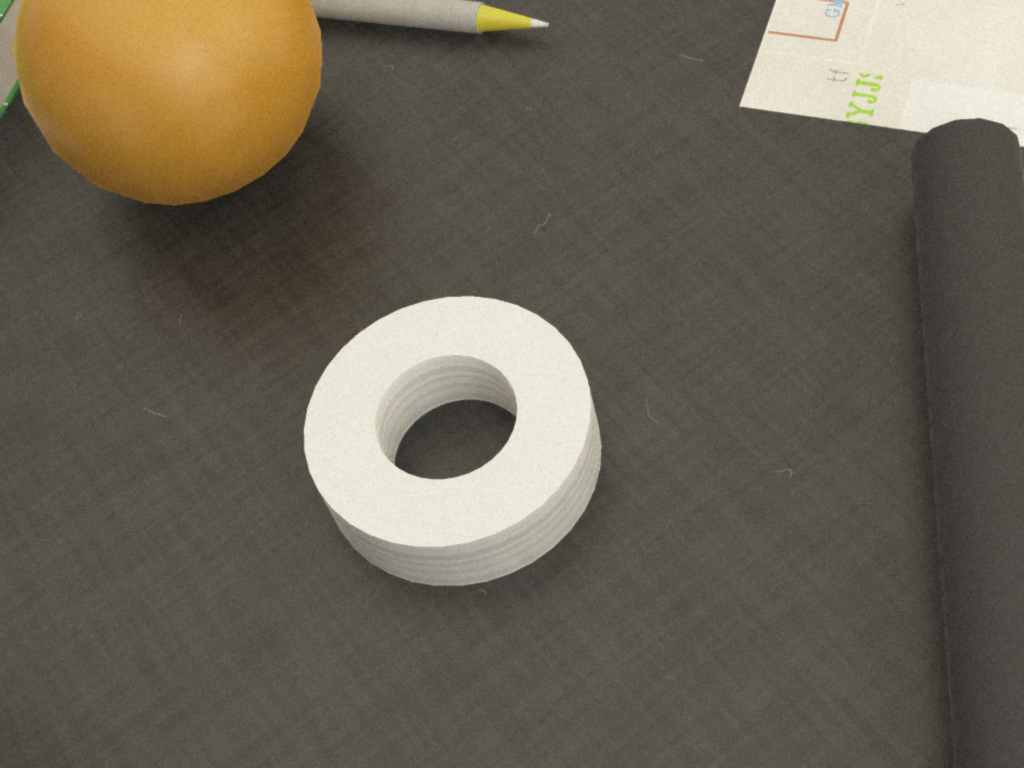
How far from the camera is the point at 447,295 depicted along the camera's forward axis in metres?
0.406

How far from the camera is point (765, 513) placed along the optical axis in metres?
0.359

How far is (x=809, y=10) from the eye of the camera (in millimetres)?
436

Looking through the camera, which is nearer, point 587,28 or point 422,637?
point 422,637

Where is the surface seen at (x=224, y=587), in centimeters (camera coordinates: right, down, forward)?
(-6.5, 4.6, 37.2)

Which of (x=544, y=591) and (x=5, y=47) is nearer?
(x=544, y=591)

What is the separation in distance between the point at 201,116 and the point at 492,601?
133mm

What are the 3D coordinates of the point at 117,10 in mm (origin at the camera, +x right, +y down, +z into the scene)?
(-91, -86, 381)

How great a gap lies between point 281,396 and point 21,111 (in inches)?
5.24

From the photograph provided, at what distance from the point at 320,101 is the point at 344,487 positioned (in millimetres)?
134

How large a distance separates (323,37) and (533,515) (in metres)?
0.177

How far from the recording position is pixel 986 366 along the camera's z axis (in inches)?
13.41

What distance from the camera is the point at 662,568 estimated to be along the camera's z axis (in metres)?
0.357

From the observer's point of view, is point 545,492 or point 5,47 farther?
point 5,47

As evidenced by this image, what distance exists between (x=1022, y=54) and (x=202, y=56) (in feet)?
0.664

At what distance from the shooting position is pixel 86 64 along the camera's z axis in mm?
383

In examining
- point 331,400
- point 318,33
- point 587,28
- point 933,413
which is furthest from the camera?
point 587,28

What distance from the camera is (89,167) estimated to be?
403 mm

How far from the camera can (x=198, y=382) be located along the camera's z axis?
15.92 inches

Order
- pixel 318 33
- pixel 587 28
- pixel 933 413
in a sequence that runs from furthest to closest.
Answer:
pixel 587 28 → pixel 318 33 → pixel 933 413

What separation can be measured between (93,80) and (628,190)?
0.131 metres

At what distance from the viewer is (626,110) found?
0.428 metres

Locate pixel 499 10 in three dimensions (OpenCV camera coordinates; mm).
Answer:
(-3, -100, 446)
